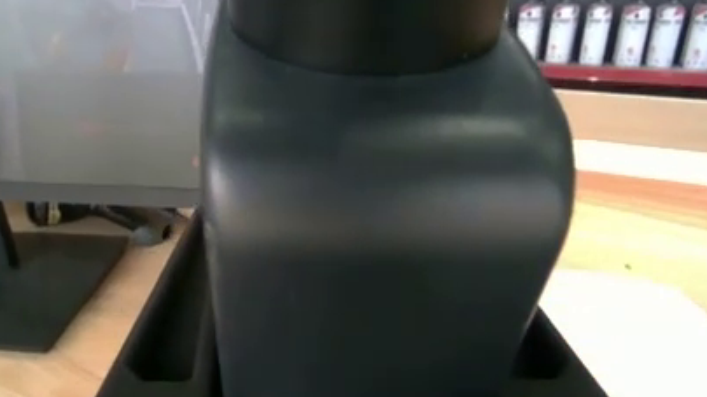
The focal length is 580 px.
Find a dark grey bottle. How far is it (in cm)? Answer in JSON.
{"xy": [387, 144], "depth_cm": 5.3}
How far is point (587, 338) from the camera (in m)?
0.304
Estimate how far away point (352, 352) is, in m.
0.066
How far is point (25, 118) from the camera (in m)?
0.463
